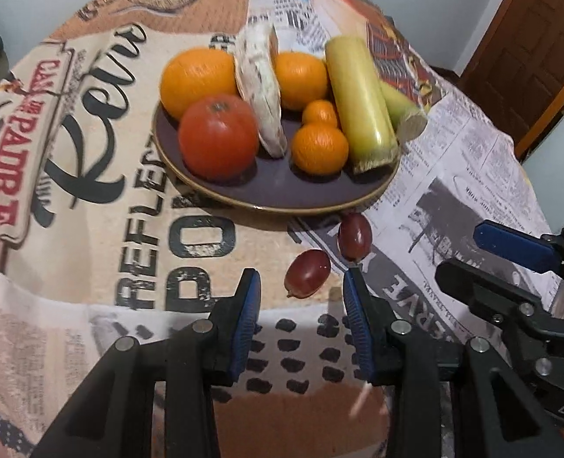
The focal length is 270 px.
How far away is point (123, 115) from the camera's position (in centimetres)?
18.5

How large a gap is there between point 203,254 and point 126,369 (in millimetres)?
94

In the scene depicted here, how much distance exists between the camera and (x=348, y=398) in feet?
0.38

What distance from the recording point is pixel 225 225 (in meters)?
0.16

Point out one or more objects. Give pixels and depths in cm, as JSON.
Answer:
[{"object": "printed newspaper-pattern tablecloth", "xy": [456, 197], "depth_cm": 20.1}, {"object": "peeled pale wedge", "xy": [259, 92], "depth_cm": 14.4}]

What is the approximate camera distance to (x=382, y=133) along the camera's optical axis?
15.4 centimetres

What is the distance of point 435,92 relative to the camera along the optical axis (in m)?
0.28

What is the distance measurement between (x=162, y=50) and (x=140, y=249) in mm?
249

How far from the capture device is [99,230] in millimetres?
140

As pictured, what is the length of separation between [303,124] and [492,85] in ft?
6.90

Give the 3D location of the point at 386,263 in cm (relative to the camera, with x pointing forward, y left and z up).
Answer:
(15.8, -6.4, -2.2)

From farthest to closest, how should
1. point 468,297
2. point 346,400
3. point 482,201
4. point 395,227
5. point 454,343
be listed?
point 482,201 → point 395,227 → point 346,400 → point 468,297 → point 454,343

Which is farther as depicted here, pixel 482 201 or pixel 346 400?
pixel 482 201

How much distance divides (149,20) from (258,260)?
1.184 ft

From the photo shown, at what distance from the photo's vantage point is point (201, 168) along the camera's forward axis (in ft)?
0.46

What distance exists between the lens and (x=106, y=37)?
226mm

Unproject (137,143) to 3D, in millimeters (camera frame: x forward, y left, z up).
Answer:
(173, 109, 61)

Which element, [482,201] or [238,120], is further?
[482,201]
